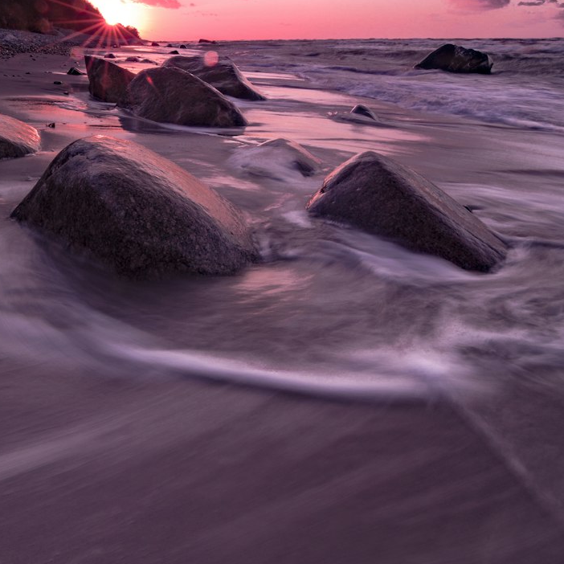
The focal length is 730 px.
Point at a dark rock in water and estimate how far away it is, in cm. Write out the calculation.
Position in the image: (136, 211)
Endpoints: (38, 182), (256, 250)
Size in pixels = √((256 - 38)² + (250 - 182)²) = 228 px
True size ≈ 85.0 cm
Depth = focal length × true size / size in pixels = 730 × 85.0 / 228 = 272.1 cm
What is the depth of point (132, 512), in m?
1.488
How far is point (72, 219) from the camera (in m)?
2.745
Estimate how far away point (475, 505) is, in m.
1.551
